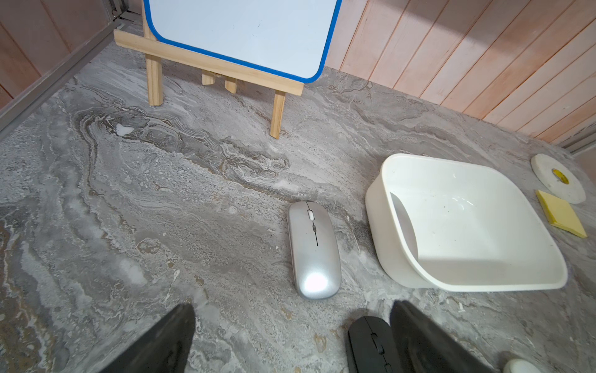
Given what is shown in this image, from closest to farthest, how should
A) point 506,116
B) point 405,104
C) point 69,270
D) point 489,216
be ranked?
point 69,270 < point 489,216 < point 405,104 < point 506,116

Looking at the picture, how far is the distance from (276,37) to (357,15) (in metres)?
0.274

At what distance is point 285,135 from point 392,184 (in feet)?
0.593

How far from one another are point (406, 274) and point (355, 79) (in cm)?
40.4

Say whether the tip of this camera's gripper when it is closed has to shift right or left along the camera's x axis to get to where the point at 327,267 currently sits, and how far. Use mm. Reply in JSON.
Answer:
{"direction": "right", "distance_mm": 37}

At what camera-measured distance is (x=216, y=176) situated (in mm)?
275

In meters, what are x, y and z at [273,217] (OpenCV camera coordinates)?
(-0.025, 0.032, 0.266)

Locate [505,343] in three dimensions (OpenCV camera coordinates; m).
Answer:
(0.264, 0.177, 0.258)

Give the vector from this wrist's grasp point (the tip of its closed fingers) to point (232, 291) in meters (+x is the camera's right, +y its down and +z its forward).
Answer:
(-0.063, 0.047, 0.120)

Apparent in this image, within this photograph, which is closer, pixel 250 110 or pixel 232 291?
pixel 232 291

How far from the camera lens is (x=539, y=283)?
0.839 feet

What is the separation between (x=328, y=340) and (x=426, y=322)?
0.172m

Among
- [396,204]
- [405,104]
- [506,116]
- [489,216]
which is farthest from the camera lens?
[506,116]

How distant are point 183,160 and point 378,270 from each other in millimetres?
285

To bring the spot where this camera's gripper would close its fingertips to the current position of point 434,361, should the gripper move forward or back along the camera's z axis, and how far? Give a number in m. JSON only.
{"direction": "back", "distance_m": 0.027}

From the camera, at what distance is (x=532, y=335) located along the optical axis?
27.2 cm

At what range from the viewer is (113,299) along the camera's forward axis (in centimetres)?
19.0

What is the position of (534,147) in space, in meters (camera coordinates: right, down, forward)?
(0.604, -0.101, 0.521)

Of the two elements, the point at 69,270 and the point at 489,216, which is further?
the point at 489,216

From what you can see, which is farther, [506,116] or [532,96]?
[506,116]

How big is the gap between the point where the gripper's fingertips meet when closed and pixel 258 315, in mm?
138

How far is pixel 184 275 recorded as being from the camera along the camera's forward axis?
0.212m

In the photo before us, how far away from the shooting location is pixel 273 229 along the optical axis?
25.8cm

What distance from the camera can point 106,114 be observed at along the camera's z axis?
281mm

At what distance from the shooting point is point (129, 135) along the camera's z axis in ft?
0.899

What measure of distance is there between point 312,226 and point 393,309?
0.504ft

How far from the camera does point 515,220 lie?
0.300 meters
